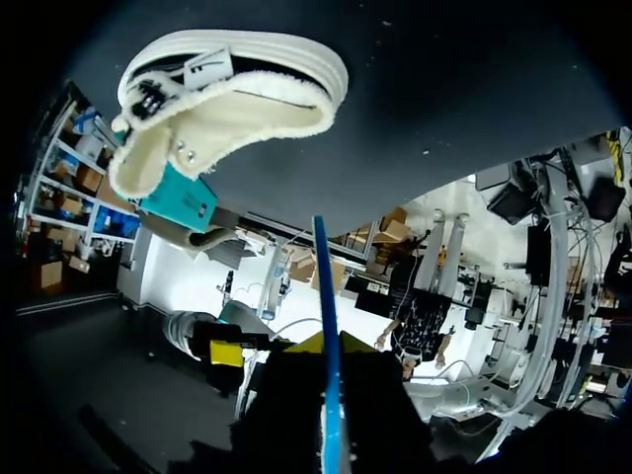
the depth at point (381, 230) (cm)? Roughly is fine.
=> 190 centimetres
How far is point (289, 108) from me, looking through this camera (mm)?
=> 152 millimetres
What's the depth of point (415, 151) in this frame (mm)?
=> 184 millimetres
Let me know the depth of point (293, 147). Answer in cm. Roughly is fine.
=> 25 centimetres
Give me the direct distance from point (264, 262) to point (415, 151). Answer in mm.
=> 3369 millimetres
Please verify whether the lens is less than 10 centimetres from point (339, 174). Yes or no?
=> no
